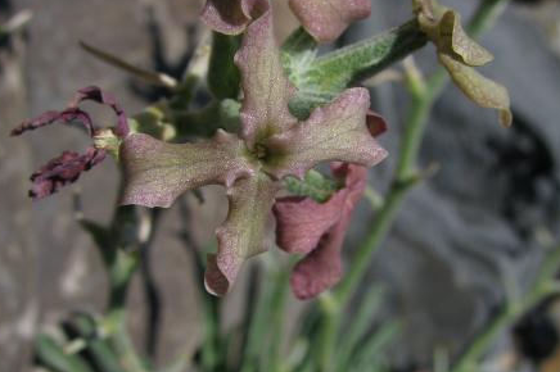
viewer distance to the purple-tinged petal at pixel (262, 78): 115 mm
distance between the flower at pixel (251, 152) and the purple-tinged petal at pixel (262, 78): 7 mm
